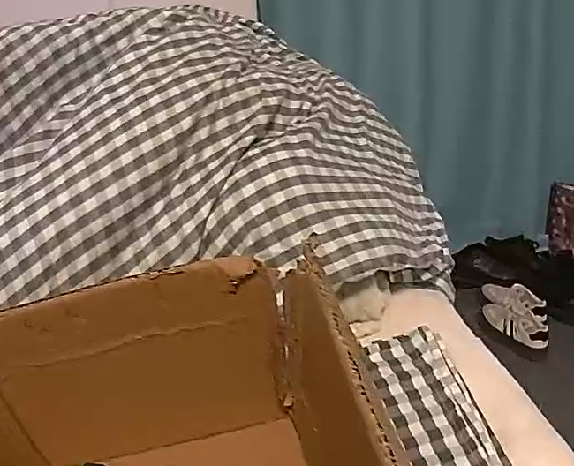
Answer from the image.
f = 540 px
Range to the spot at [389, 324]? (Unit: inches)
~19.0 in
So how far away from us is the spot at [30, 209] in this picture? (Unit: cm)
~42.0 cm
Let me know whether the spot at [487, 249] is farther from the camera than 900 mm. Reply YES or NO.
YES
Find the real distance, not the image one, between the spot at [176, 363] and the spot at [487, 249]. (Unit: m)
~1.519 m
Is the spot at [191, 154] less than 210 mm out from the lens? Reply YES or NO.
NO
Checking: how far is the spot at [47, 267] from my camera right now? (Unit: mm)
~416 mm
